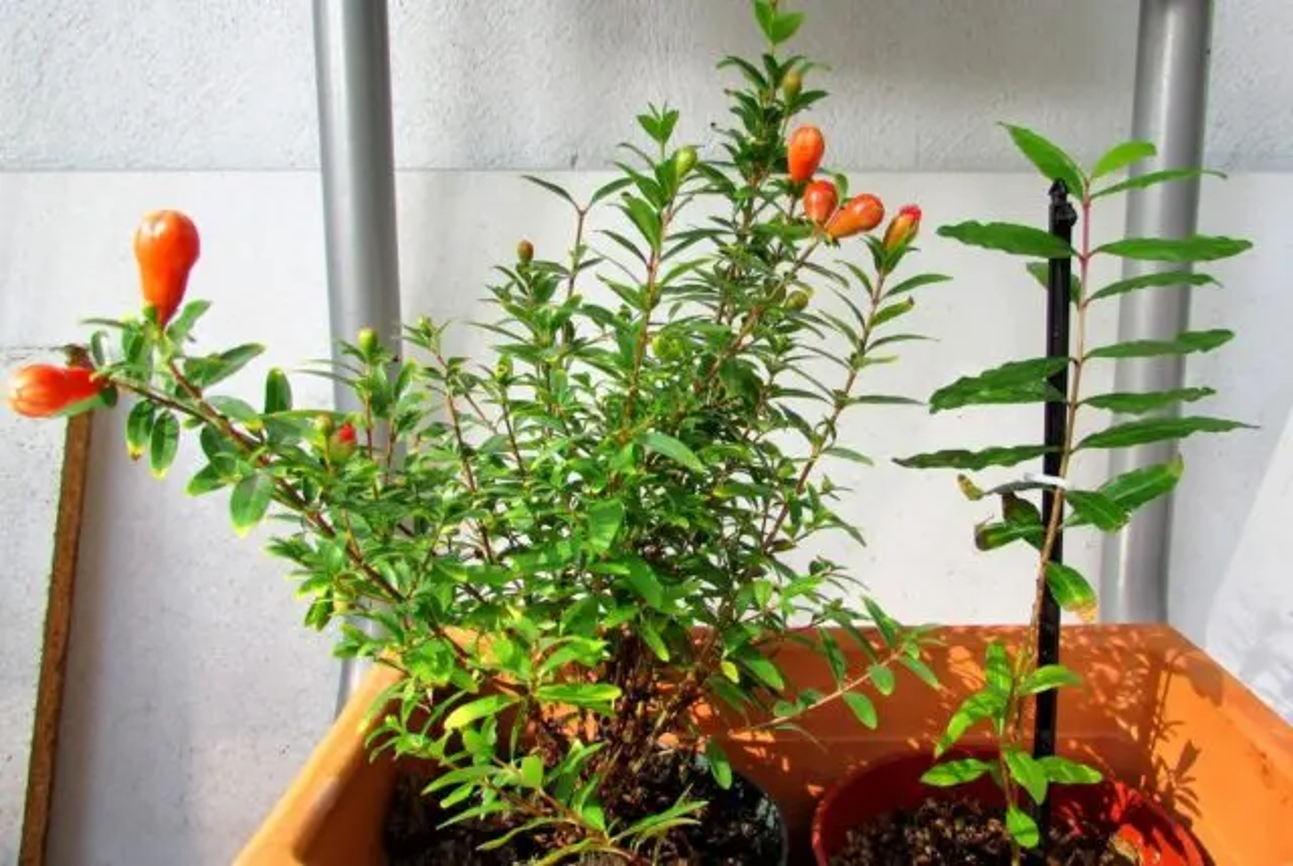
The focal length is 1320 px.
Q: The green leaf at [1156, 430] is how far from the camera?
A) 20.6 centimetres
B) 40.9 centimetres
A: B) 40.9 centimetres
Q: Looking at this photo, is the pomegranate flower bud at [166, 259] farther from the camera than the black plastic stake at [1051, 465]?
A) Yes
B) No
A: B) No
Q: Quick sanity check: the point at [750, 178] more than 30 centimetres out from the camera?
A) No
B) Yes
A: B) Yes
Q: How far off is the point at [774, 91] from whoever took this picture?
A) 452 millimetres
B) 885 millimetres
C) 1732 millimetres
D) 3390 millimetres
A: A) 452 millimetres
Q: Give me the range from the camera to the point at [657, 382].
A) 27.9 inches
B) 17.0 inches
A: B) 17.0 inches
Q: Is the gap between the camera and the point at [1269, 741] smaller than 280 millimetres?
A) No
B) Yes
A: A) No
